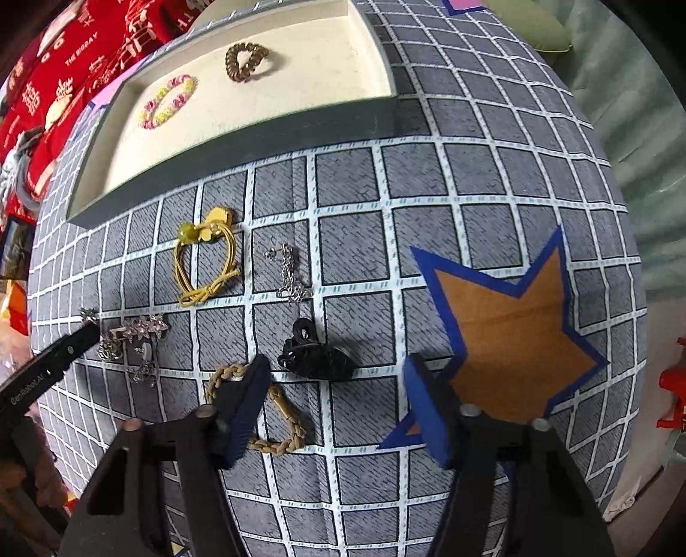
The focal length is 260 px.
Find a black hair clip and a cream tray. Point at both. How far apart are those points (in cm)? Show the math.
Black hair clip: pixel (305, 356), depth ~ 11.4 cm
Cream tray: pixel (322, 88), depth ~ 14.5 cm
Offset in the image plane ~ 17.2 cm
Depth offset = 14.5 - 11.4 = 3.1 cm
Straight-line distance = sqrt(offset in the image plane**2 + depth offset**2) = sqrt(17.2**2 + 3.1**2) = 17.5 cm
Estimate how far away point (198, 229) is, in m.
0.139
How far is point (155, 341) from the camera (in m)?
0.144
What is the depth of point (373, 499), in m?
0.115
